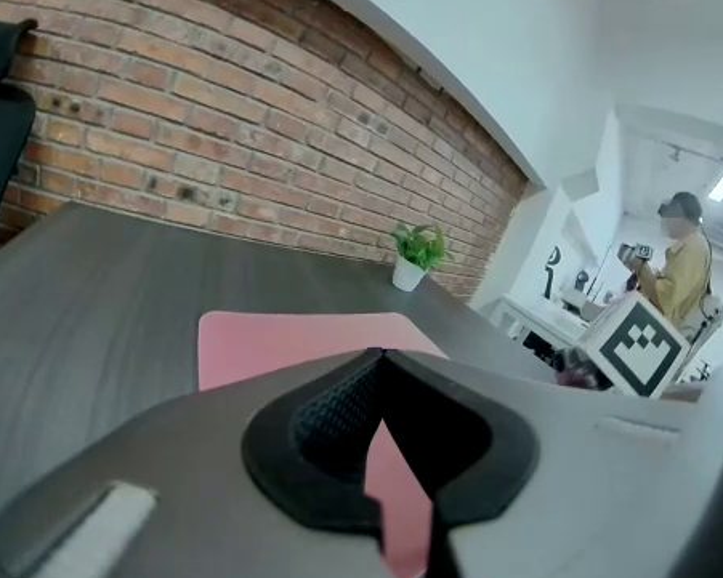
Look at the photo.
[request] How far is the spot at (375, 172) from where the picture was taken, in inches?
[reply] 27.6 in
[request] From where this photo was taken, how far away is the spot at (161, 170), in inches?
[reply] 17.3 in
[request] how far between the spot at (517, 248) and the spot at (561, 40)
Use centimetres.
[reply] 118.1 cm
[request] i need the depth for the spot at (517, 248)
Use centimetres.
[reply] 124.3 cm
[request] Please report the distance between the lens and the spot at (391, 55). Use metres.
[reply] 0.492 m
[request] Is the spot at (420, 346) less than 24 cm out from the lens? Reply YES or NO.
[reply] NO
